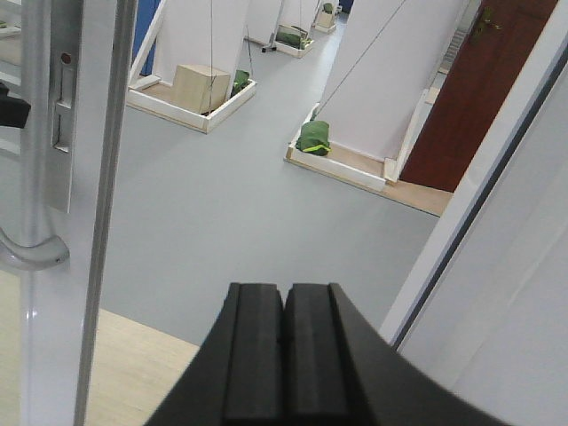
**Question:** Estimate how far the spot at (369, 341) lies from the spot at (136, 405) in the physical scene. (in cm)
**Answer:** They're about 117.0 centimetres apart.

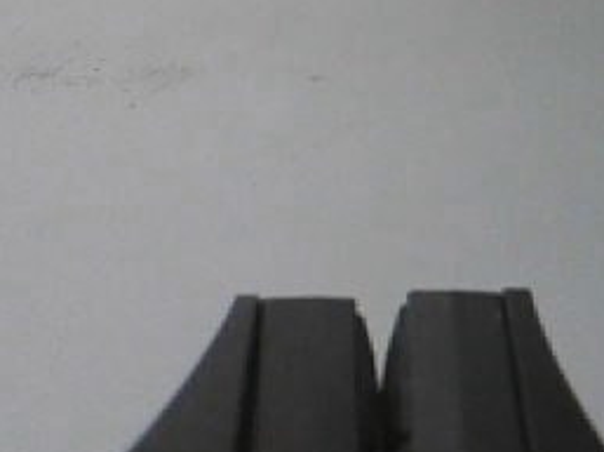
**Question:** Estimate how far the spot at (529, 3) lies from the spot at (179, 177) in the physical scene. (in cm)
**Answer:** They're about 84.7 centimetres apart.

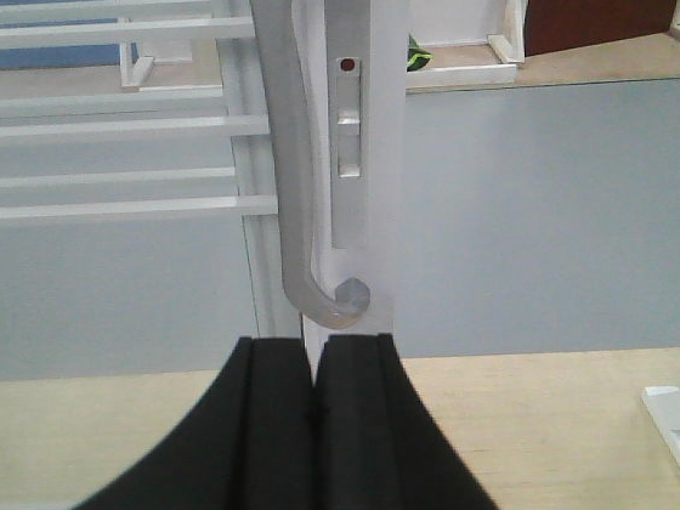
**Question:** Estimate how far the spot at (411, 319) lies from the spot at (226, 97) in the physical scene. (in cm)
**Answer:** They're about 117.1 centimetres apart.

